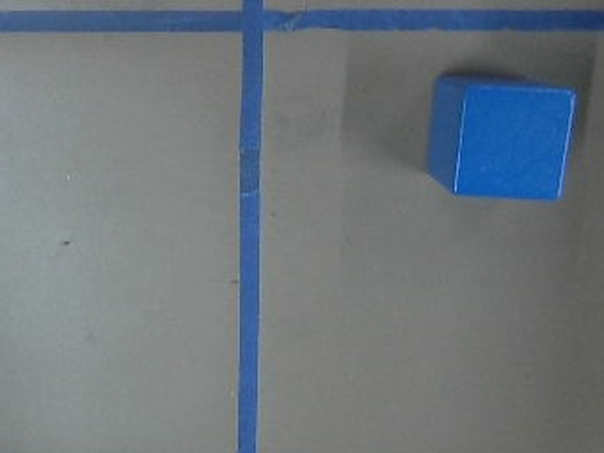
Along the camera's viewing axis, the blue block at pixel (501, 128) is 36.2 cm out.
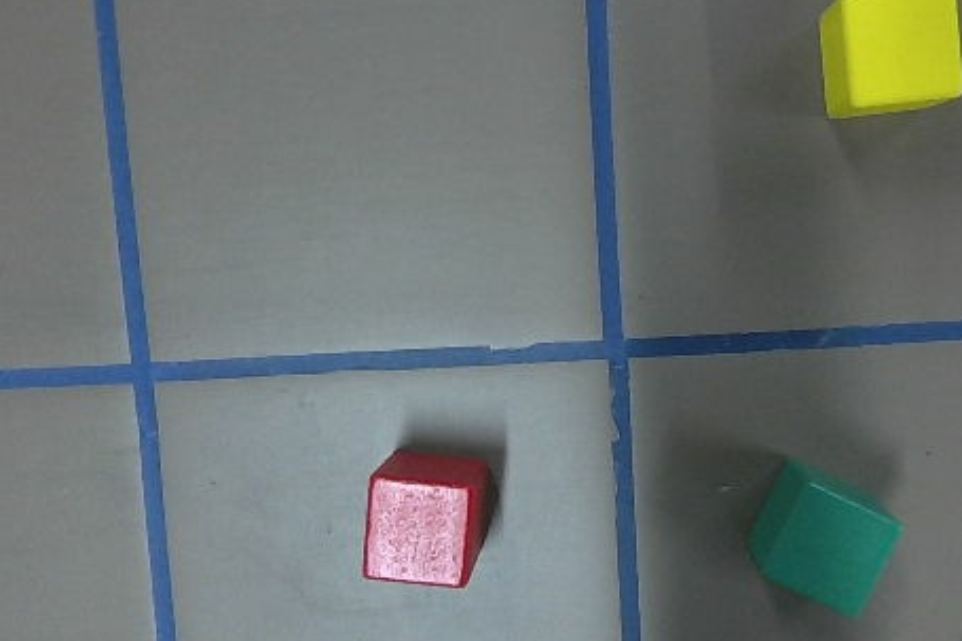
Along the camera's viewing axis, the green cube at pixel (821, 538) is 44.8 cm out.
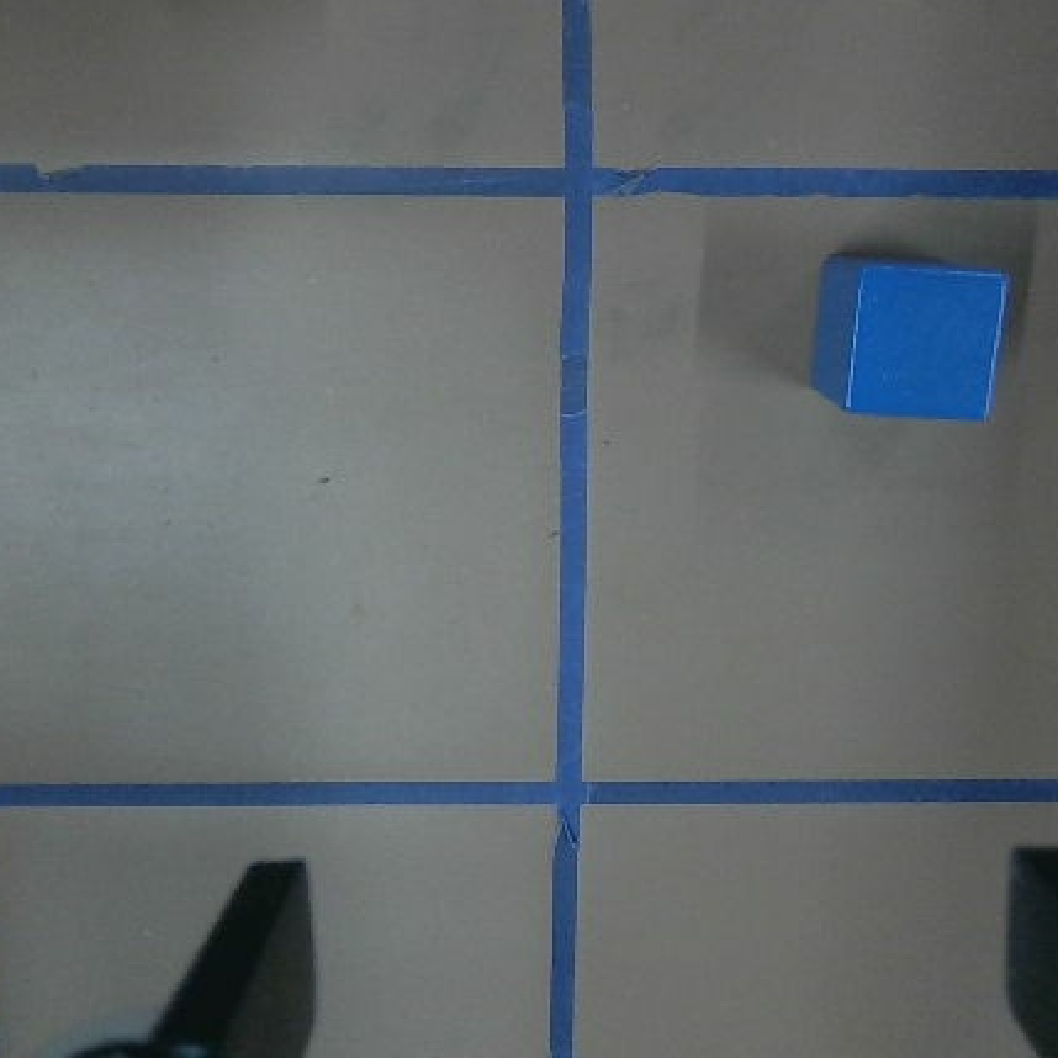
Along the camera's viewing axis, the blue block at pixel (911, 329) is 37.6 cm out.
